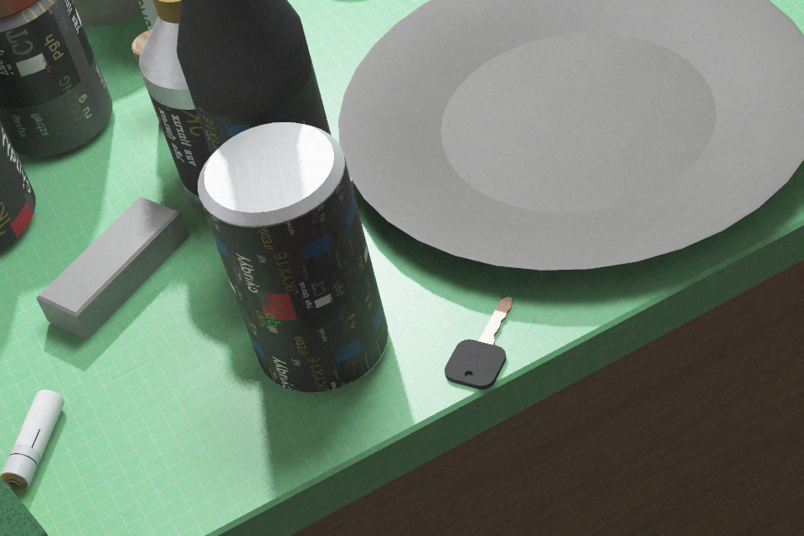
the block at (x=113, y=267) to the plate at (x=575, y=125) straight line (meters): 0.26
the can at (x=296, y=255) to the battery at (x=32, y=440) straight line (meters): 0.17
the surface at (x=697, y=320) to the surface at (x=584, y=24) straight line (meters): 1.12
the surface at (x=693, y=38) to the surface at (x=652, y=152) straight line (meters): 0.09
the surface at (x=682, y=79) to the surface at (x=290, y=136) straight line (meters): 0.27
